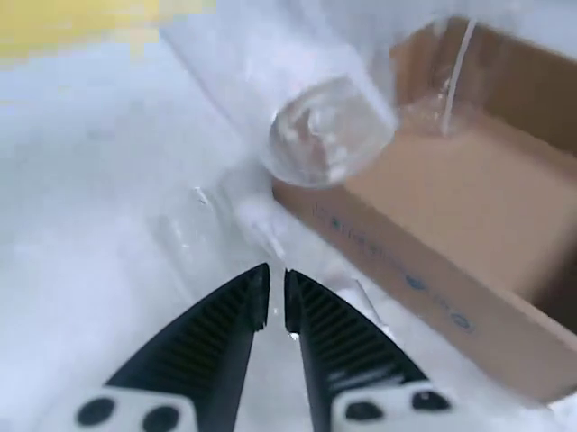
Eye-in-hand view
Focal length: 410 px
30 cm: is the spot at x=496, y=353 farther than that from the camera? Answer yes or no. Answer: No.
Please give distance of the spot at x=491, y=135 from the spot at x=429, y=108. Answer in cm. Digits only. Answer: 4.2
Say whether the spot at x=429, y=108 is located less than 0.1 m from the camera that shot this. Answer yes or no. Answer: No.
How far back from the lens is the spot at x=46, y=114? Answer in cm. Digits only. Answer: 28.7
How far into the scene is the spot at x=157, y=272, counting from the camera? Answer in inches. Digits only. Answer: 8.2
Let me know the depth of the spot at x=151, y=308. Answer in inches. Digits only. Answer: 7.7
